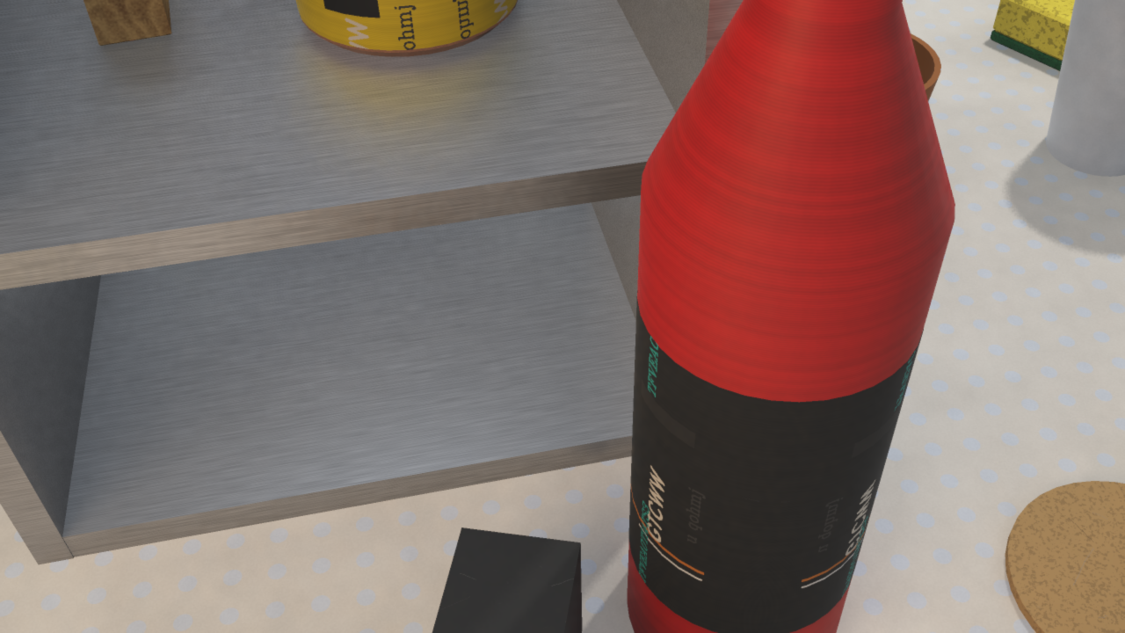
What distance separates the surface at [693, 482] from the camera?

30.0 cm

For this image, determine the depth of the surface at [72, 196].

33.9 cm

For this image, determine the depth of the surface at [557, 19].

41.3 cm

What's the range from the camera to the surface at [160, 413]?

45.2 cm

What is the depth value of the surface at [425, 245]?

52.7 cm

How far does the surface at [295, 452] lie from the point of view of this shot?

43.5 cm

